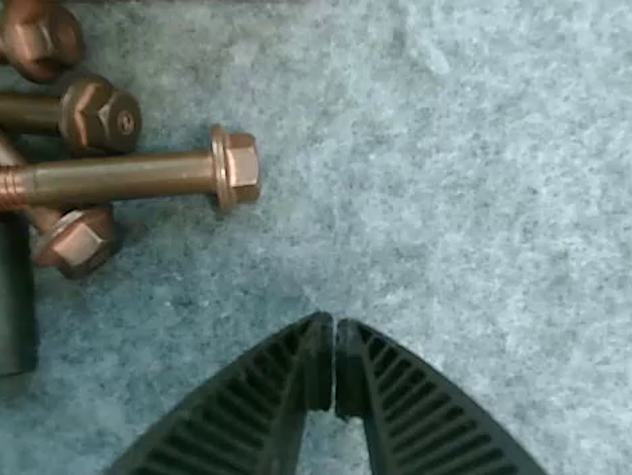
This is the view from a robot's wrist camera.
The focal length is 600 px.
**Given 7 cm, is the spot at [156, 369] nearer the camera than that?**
no

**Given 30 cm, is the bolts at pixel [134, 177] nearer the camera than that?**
yes

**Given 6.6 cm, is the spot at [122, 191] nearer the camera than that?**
no

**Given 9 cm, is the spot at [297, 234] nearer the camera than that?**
no

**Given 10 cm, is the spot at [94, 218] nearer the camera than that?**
no

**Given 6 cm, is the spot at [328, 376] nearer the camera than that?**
no

